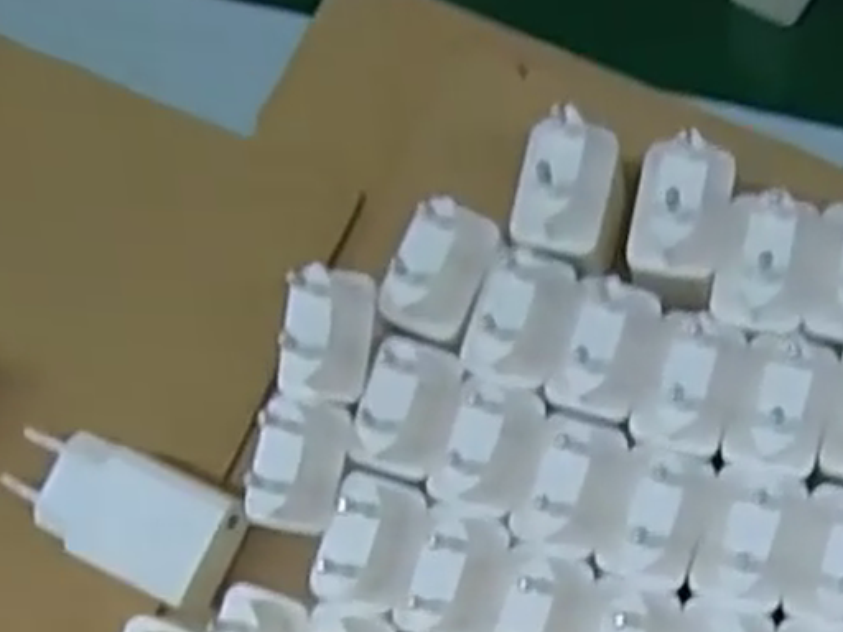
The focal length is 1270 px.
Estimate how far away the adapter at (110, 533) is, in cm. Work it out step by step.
Edges: (3, 475), (221, 583)
Real span ≈ 8.0 cm
Span in the image = √((221 − 3)² + (583 − 475)²) = 243 px
Depth = focal length × real span ÷ span in the image = 1270 × 8.0 ÷ 243 = 41.8 cm
